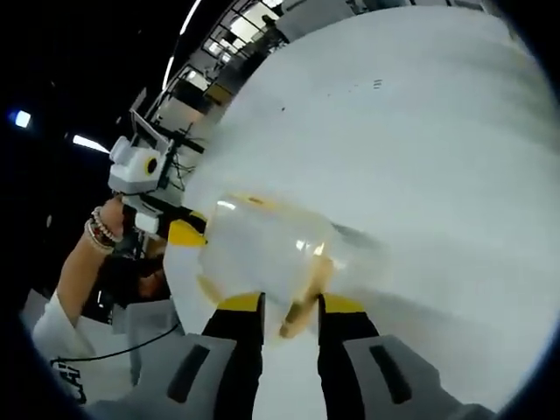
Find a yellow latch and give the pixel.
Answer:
[298, 319]

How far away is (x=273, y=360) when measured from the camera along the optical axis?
18.3 cm

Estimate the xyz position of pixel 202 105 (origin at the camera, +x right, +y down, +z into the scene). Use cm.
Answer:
(-276.5, -350.9, 484.1)

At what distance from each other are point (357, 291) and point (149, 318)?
550 mm

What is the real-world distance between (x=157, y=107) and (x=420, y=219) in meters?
7.300

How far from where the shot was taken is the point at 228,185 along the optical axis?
410 millimetres

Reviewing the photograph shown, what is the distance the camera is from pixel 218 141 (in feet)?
2.055

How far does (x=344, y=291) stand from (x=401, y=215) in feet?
0.303

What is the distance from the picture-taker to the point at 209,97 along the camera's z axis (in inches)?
174.45

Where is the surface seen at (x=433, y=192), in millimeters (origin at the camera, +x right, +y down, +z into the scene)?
(138, -19, 134)

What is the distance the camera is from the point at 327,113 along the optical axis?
0.269 meters

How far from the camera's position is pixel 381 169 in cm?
18.1

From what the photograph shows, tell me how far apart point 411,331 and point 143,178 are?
37.2 centimetres

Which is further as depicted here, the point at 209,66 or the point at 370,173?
the point at 209,66

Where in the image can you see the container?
[262, 244]

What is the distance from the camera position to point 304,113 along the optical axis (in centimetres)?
31.1

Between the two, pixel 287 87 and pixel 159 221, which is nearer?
pixel 159 221

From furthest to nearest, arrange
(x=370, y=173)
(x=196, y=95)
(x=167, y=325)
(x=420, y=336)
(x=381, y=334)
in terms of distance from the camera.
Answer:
1. (x=196, y=95)
2. (x=167, y=325)
3. (x=370, y=173)
4. (x=381, y=334)
5. (x=420, y=336)

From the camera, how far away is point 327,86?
29.7 centimetres
